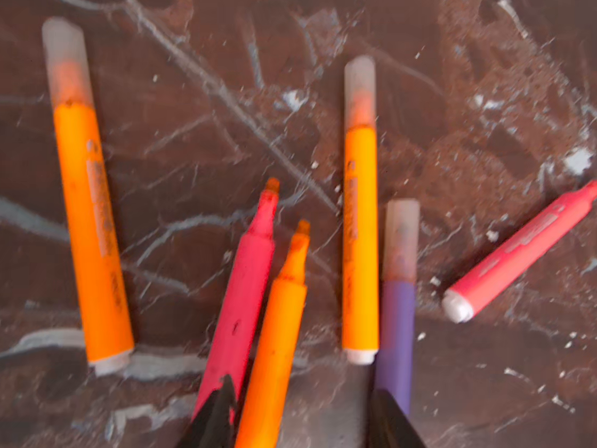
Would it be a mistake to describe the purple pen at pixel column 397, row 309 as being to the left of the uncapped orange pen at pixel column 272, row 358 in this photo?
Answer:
Yes.
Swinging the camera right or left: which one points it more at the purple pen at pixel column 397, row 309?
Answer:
Right.
